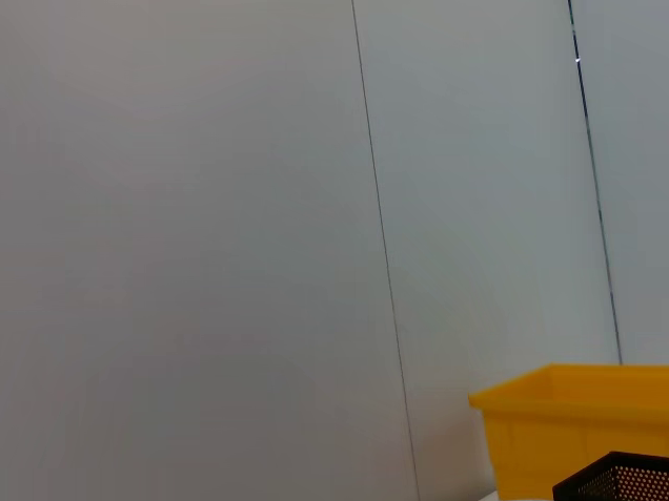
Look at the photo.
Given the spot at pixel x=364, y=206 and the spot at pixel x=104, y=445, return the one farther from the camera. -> Comparing the spot at pixel x=364, y=206 with the spot at pixel x=104, y=445, the object at greater depth is the spot at pixel x=364, y=206.
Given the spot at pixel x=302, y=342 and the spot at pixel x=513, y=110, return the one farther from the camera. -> Comparing the spot at pixel x=302, y=342 with the spot at pixel x=513, y=110, the object at greater depth is the spot at pixel x=513, y=110.
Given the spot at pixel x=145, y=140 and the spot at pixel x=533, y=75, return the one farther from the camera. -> Comparing the spot at pixel x=145, y=140 with the spot at pixel x=533, y=75, the object at greater depth is the spot at pixel x=533, y=75.
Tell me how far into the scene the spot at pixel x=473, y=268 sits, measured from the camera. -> The spot at pixel x=473, y=268 sits 69.1 cm from the camera.
